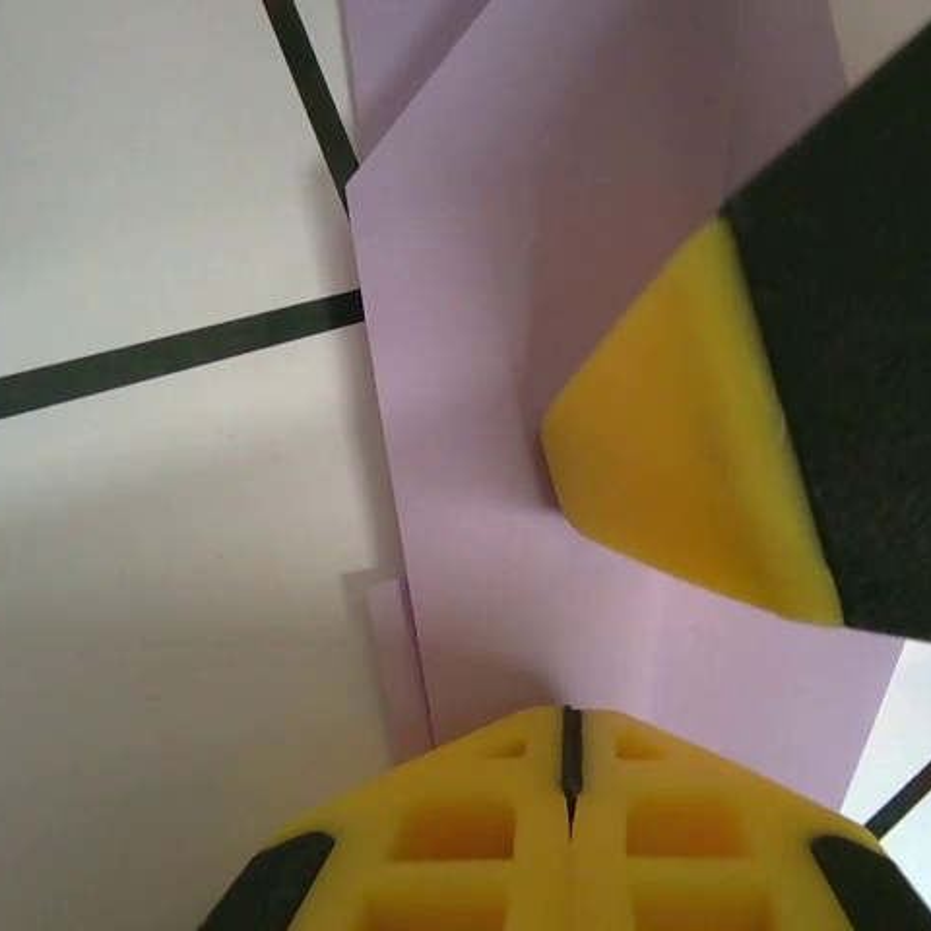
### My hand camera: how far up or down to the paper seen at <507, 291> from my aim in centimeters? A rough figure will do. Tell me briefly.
5 cm up.

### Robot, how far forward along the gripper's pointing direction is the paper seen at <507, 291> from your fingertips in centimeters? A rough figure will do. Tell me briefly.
Around 3 cm forward.

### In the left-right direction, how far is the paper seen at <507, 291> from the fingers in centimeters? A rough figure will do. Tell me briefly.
1 cm left.

